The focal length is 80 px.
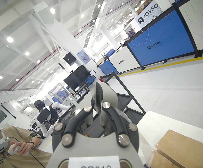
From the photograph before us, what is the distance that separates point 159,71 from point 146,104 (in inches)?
44.32

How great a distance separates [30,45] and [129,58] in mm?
4314

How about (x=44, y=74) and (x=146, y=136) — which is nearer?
(x=146, y=136)

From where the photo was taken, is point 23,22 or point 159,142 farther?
point 23,22

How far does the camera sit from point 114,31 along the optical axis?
18.260 feet

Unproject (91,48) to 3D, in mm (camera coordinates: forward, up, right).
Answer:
(5852, 2683, -705)

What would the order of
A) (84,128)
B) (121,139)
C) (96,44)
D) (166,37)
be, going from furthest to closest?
(96,44)
(166,37)
(84,128)
(121,139)

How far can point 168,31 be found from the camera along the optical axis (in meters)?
1.54

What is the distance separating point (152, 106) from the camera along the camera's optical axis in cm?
133.9

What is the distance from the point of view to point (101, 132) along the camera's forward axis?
29.42 inches

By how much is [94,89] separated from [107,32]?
5.94 metres

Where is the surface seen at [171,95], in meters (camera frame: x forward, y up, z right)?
(1.238, -0.219, 1.190)

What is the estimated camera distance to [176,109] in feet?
3.35

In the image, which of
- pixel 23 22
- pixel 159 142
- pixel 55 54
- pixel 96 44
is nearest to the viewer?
pixel 159 142

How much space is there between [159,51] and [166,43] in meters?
0.25

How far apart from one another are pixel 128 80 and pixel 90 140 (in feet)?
9.76

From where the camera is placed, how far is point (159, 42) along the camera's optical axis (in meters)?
1.80

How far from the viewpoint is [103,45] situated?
5641 mm

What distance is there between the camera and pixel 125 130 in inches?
2.49

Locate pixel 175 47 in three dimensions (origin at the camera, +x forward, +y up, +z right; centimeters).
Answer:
(162.7, 82.3, 173.0)

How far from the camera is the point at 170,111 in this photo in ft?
3.48

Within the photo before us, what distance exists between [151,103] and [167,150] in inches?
51.35

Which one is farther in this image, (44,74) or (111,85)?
(44,74)
